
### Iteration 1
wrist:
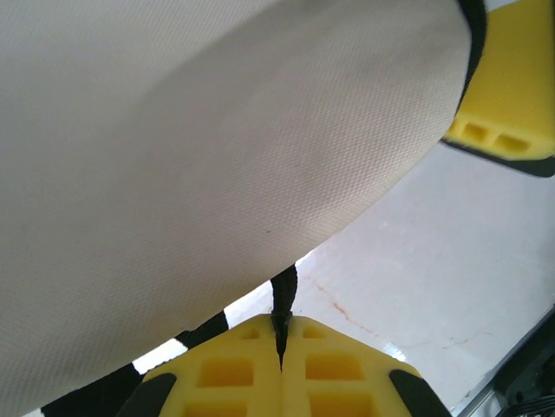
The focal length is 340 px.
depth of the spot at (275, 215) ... 85 mm

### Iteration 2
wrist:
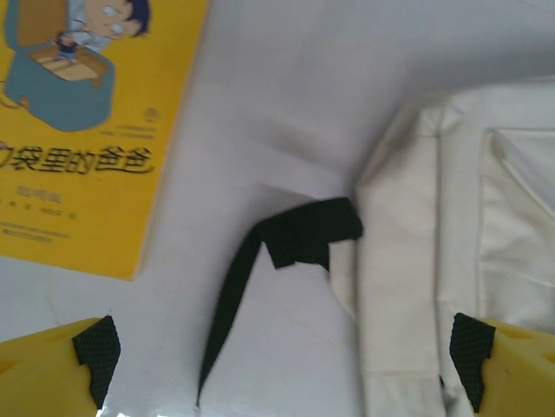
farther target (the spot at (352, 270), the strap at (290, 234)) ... the spot at (352, 270)
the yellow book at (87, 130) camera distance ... 210 mm
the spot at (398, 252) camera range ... 240 mm
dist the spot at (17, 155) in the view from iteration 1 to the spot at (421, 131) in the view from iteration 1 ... 113 mm
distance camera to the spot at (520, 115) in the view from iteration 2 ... 235 mm
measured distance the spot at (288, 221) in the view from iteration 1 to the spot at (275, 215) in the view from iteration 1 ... 4 mm
